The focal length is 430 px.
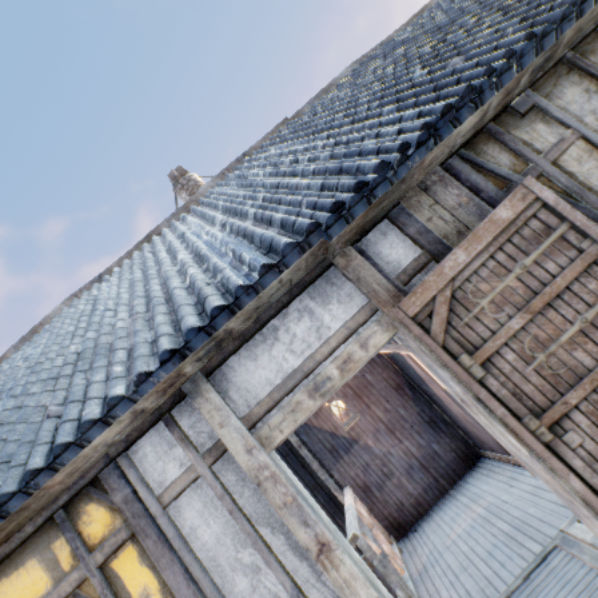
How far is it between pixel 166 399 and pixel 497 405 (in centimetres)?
213

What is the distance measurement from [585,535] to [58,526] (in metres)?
4.14

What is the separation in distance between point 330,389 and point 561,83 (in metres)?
2.95

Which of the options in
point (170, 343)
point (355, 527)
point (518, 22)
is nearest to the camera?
point (170, 343)

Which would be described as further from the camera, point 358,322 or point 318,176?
point 318,176

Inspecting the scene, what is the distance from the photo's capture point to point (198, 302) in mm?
2851

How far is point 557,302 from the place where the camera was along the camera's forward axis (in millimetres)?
2592

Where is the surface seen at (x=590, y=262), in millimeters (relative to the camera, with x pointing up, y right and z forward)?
(220, 1703, 2560)

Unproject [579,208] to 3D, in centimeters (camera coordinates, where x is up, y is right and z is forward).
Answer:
(63, 195, 302)

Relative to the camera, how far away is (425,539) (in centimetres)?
645

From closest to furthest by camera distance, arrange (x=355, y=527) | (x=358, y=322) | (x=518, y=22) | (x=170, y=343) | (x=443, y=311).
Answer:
1. (x=170, y=343)
2. (x=443, y=311)
3. (x=358, y=322)
4. (x=518, y=22)
5. (x=355, y=527)

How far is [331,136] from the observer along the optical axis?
13.3ft

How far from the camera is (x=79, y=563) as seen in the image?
9.02 feet

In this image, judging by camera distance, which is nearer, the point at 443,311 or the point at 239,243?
the point at 443,311

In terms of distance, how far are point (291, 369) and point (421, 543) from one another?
5024 mm

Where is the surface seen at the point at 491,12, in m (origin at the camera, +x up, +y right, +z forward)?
(2.66, 1.78, 3.94)

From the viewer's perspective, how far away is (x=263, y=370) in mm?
2966

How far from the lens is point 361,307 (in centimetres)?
299

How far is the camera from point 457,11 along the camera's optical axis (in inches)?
200

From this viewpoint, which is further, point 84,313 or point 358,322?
point 84,313

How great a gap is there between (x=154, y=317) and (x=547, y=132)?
322 centimetres

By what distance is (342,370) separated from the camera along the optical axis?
2892 millimetres

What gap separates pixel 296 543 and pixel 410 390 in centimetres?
564
